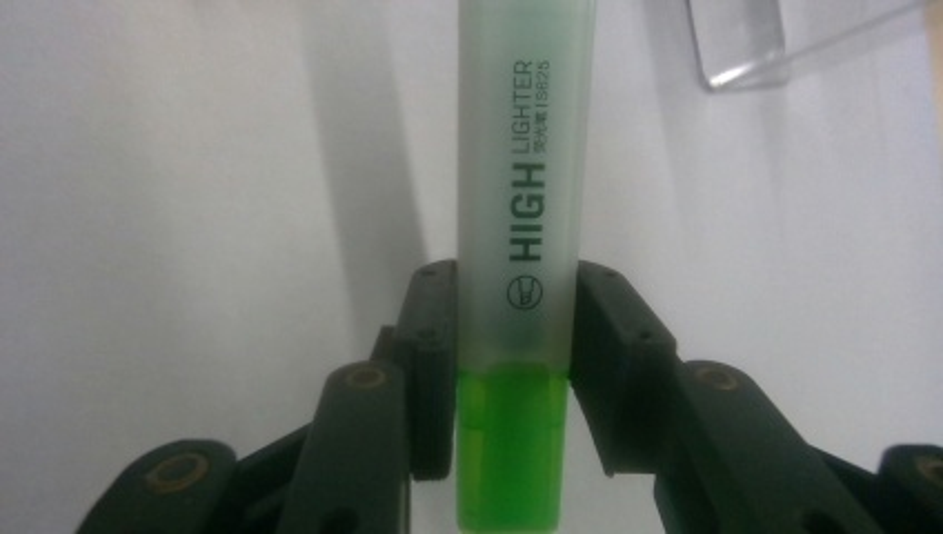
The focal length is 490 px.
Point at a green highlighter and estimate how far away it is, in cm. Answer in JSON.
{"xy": [525, 38], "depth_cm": 7.1}
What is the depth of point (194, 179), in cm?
12.5
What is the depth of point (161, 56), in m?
0.123
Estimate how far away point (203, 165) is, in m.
0.126
